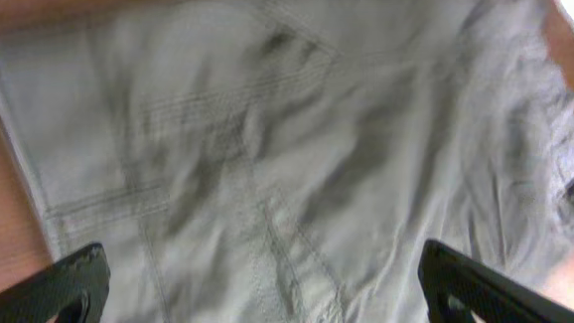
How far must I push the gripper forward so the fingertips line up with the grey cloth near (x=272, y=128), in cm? about 12.6cm
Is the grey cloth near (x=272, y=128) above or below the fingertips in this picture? above
